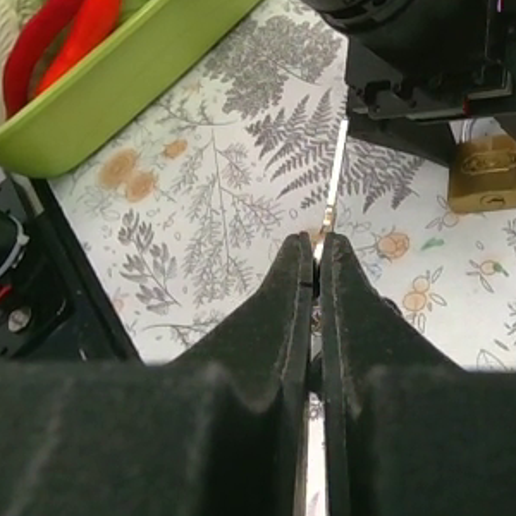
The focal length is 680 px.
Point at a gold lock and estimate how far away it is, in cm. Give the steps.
Pixel: (494, 178)
Edges: (486, 138), (496, 210)
Size in pixels = √((496 − 486)² + (210 − 138)²) = 73 px
True size ≈ 4.1 cm
Distance from the camera = focal length × true size ÷ size in pixels = 680 × 4.1 ÷ 73 = 38.2 cm
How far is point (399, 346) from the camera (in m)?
0.086
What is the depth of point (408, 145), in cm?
35.5
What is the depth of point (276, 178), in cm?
45.6
